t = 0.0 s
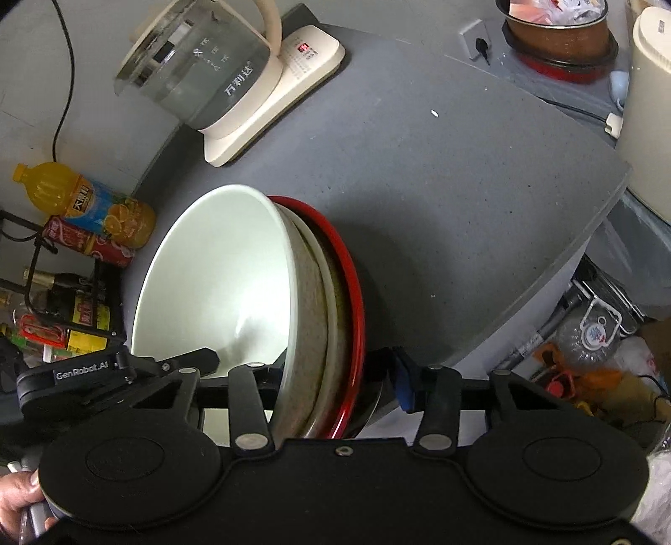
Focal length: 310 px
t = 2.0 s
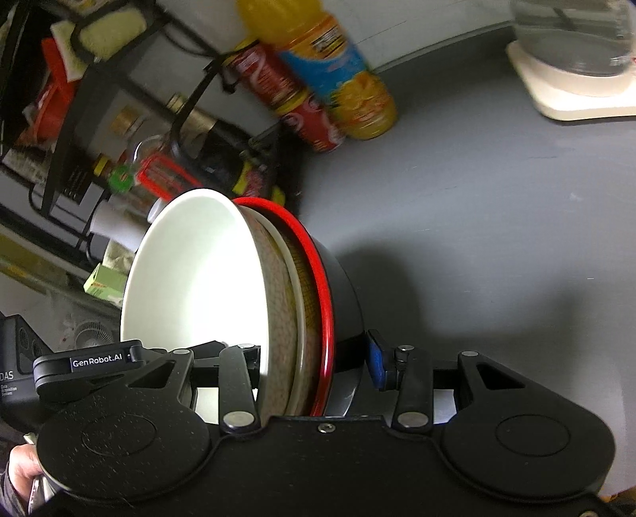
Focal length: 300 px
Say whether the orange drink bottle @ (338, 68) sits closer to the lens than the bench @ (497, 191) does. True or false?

False

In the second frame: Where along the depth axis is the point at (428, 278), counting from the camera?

23.8 centimetres

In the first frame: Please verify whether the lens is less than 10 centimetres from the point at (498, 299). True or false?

False

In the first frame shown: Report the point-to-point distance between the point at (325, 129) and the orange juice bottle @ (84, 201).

37.4 centimetres

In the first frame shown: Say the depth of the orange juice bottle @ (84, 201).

33.3 centimetres

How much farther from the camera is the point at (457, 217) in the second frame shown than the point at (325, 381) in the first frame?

13.4 centimetres

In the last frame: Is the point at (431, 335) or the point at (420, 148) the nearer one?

The point at (431, 335)

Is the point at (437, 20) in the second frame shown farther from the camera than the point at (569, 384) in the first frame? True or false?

False

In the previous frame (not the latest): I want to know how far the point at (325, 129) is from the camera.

27.3 centimetres

